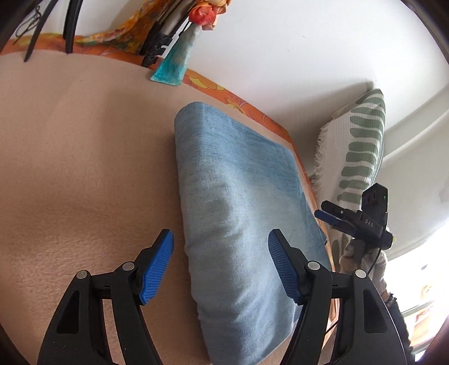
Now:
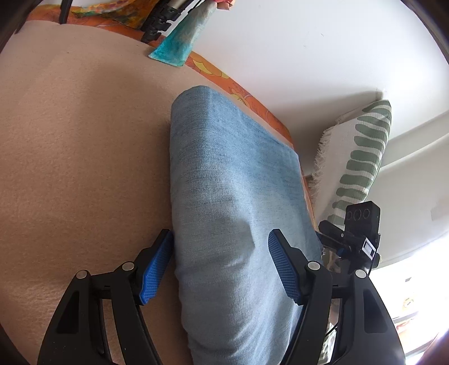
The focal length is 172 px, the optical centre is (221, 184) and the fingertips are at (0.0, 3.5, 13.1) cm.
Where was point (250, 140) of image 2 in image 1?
[241, 141]
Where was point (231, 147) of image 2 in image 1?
[223, 147]
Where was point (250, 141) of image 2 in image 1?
[241, 142]
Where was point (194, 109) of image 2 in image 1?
[191, 120]
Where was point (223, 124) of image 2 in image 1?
[216, 130]
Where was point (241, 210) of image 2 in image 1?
[235, 195]
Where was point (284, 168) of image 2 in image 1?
[277, 163]
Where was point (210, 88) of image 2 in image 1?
[202, 103]
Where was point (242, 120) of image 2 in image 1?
[232, 125]
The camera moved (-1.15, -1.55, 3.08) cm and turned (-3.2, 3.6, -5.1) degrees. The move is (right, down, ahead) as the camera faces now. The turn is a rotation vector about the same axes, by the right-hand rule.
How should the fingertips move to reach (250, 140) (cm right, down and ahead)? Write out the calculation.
Match in image 1: (241, 141)
Lens distortion: small
With the camera's turn undone = (241, 141) rotated by (3.2, -3.6, 5.1) degrees = (235, 132)
Disparity in x = 235 - 250 = -15 px
Pixels from centre = 235 - 221 = 14 px
Depth = (focal length * move right - pixels from centre * move ahead) / disparity = (172 * (-1.15) - 14 * 3.08) / (-15) = (-197.8 - 43.12) / (-15) = -240.92 / (-15) = 16.1 cm
Right of the camera ~ 2.8 cm
Down from the camera ~ -4.3 cm
From the fingertips = (right, down, depth) - fingertips = (2.8, -4.3, 16.1) - (0.0, 3.5, 13.1) = (2.8, -7.8, 3.0) cm
Would closing now pinch that exact spot? no
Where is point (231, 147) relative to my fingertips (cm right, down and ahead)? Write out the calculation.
Match in image 1: (223, 147)
Lens distortion: small
With the camera's turn undone = (223, 147) rotated by (3.2, -3.6, 5.1) degrees = (216, 137)
Disparity in x = 216 - 231 = -15 px
Pixels from centre = 216 - 221 = -5 px
Depth = (focal length * move right - pixels from centre * move ahead) / disparity = (172 * (-1.15) - (-5) * 3.08) / (-15) = (-197.8 - (-15.4)) / (-15) = -182.4 / (-15) = 12.2 cm
Right of the camera = (x - centre x) * depth / focal length = (231 - 221) * 12.2 / 172 = 0.7 cm
Down from the camera = (y - centre y) * depth / focal length = (147 - 184) * 12.2 / 172 = -2.6 cm
From the fingertips = (right, down, depth) - fingertips = (0.7, -2.6, 12.2) - (0.0, 3.5, 13.1) = (0.7, -6.1, -0.9) cm
Would closing now pinch that exact spot? no
